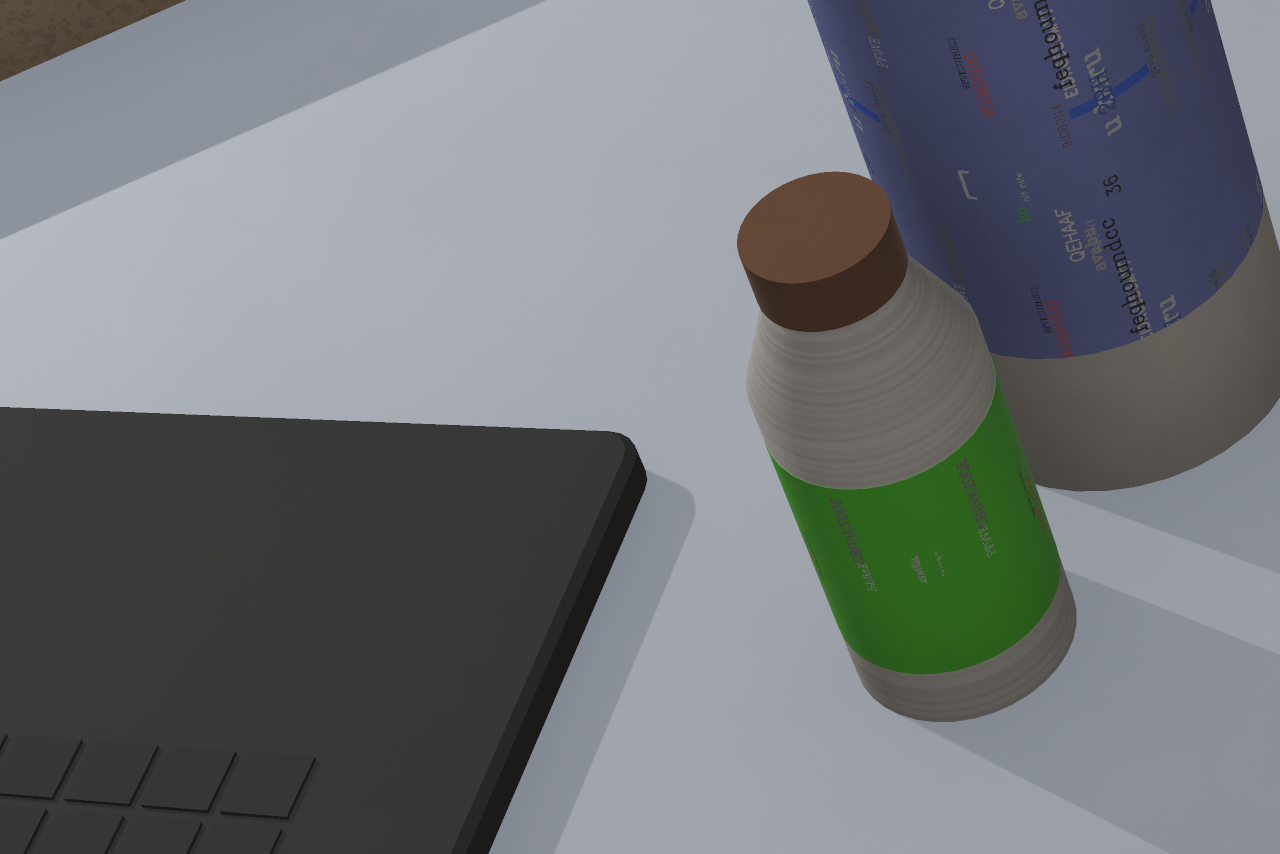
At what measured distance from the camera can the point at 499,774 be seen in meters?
0.937

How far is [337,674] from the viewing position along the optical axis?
3.178 ft

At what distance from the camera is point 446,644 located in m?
0.965

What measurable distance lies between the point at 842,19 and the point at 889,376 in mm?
72

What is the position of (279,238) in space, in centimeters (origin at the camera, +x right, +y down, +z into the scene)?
(-8.6, -4.5, 109.6)

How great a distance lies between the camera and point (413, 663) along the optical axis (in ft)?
3.163

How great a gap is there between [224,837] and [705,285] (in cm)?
18.1

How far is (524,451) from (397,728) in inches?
3.10

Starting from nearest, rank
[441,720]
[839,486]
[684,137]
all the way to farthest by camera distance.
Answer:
[839,486] < [441,720] < [684,137]

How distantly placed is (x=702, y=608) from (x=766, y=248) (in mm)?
129

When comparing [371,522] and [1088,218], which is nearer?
[1088,218]

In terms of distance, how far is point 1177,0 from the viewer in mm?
889

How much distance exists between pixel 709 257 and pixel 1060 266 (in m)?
0.150

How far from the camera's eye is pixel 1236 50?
1.041 m

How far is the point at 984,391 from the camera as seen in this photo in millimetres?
880

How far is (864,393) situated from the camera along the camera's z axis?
2.838 ft

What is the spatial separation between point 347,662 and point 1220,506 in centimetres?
18.7

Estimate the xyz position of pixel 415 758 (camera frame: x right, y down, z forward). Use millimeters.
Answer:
(-46, 68, 945)

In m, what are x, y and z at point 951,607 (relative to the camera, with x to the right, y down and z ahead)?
(0.061, 0.035, 0.900)

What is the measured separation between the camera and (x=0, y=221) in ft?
3.718

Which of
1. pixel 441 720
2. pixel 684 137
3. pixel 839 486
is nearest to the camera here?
pixel 839 486

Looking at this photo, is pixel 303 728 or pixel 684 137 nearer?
pixel 303 728

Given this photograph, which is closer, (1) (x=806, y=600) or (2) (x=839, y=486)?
(2) (x=839, y=486)
